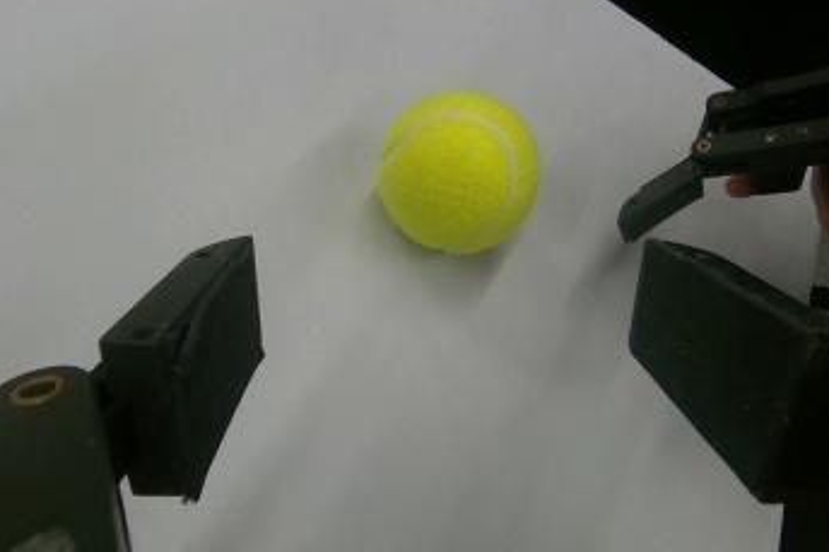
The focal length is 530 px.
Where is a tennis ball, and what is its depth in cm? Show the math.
Location: (459, 172)
Edges: (379, 172), (538, 172)
Span in the image = 538 - 379 = 159 px
True span ≈ 6.2 cm
Distance = focal length · true span / span in the image = 530 · 6.2 / 159 = 20.7 cm
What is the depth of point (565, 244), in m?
0.266
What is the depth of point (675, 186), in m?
0.221
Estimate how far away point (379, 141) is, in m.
0.258
